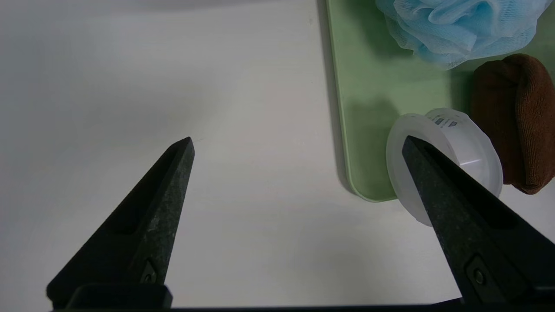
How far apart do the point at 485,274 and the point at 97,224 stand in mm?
320

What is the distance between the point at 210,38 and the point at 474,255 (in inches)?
11.11

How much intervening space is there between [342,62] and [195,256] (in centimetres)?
26.1

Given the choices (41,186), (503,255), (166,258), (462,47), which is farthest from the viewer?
(41,186)

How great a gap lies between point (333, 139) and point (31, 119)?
0.998 feet

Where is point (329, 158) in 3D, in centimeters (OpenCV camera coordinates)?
(6.1, 0.5, 30.8)

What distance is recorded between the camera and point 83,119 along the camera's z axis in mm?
276

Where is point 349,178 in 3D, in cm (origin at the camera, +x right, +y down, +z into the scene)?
(8.2, 2.7, 30.5)

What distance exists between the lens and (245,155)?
297 millimetres

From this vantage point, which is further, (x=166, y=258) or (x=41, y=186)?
(x=41, y=186)

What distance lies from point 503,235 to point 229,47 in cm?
27.4

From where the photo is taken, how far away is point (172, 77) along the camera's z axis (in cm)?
28.3

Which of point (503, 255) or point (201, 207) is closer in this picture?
point (503, 255)

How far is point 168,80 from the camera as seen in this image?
0.929 feet

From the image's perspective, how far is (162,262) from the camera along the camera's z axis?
8.5cm

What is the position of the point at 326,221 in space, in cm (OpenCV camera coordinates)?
(5.8, 7.5, 31.2)

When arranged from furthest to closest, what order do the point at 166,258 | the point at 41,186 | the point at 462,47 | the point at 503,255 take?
the point at 41,186 → the point at 462,47 → the point at 166,258 → the point at 503,255

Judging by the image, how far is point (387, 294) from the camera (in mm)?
326

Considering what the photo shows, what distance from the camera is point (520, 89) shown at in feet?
0.88

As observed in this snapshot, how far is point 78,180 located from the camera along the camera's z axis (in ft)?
0.92

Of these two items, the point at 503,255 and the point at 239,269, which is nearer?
the point at 503,255

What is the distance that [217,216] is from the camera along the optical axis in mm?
298
